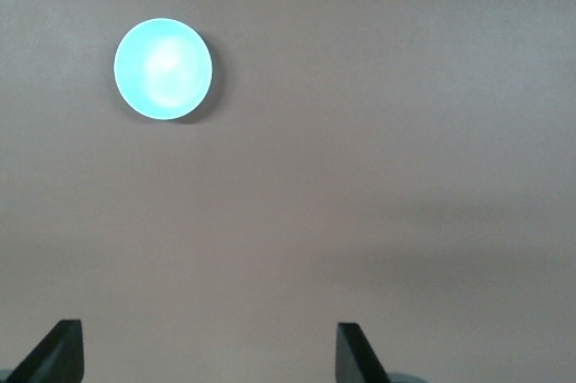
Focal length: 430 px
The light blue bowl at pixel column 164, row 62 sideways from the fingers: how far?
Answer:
8.5 cm to the left, approximately.
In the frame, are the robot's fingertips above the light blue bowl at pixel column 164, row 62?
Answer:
No.
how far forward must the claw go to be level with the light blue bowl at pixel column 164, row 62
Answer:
41.0 cm along the approach axis.
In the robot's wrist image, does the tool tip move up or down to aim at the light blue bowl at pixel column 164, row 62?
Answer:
Direction: up.
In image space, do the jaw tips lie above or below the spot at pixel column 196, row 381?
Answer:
In the picture, the jaw tips are above the spot at pixel column 196, row 381.
